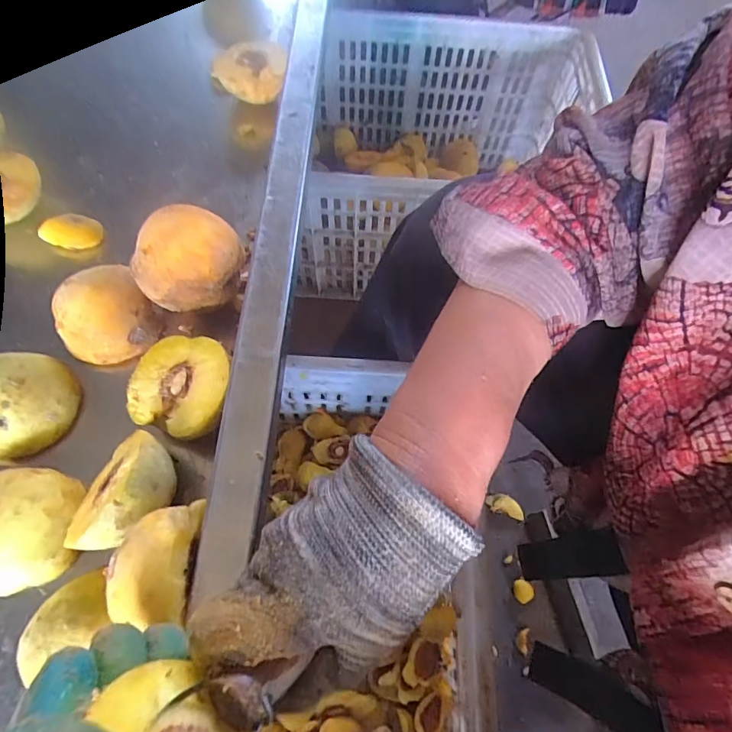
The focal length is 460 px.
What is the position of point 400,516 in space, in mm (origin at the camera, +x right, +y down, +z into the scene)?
(13, 57, 172)

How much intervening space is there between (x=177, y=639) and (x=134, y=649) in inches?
0.66

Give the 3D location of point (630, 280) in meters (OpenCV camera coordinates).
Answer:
(0.140, -0.045, 0.242)

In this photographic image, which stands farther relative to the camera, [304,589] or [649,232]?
[649,232]

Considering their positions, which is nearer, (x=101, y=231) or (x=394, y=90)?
(x=101, y=231)

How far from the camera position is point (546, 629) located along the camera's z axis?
1.976 ft

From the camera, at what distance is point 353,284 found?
77.3 cm

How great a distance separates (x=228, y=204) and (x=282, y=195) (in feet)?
0.263

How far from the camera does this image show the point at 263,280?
280mm

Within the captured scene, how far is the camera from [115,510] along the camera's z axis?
0.219 m

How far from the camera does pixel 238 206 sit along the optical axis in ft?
1.198

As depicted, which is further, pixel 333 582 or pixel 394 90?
pixel 394 90

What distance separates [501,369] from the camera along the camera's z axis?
199 mm

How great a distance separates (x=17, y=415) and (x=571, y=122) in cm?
34.5

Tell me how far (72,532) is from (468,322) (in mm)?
220

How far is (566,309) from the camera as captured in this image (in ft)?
0.730

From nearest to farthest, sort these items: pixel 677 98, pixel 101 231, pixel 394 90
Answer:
pixel 677 98
pixel 101 231
pixel 394 90

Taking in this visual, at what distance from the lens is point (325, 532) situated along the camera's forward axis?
0.571 ft

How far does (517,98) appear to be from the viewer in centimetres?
80.6

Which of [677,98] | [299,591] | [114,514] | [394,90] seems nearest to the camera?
[299,591]

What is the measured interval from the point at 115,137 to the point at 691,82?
1.347 ft

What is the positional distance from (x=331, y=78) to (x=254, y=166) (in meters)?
0.537

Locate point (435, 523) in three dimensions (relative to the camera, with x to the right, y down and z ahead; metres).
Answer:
(0.026, 0.058, 0.169)
